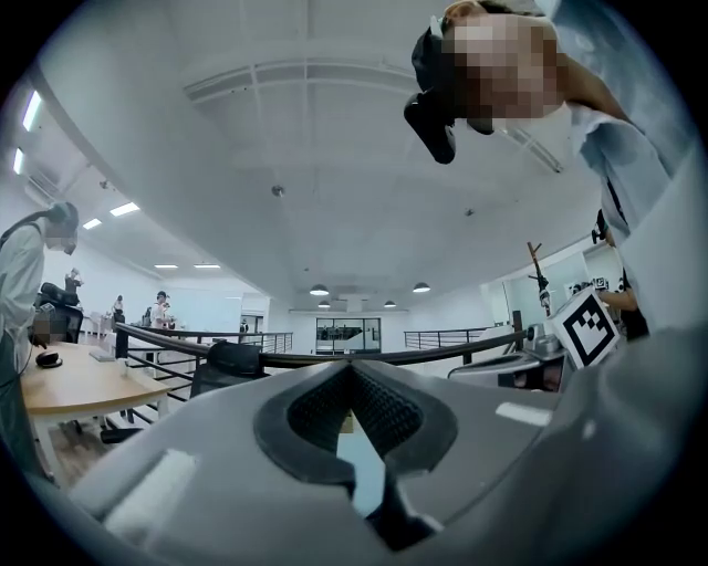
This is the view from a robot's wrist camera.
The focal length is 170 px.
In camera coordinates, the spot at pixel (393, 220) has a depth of 3.9 m.
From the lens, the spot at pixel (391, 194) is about 3.1 m away.
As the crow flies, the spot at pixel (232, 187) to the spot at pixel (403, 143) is 2.8 m.
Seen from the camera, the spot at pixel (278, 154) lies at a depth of 2.1 m.
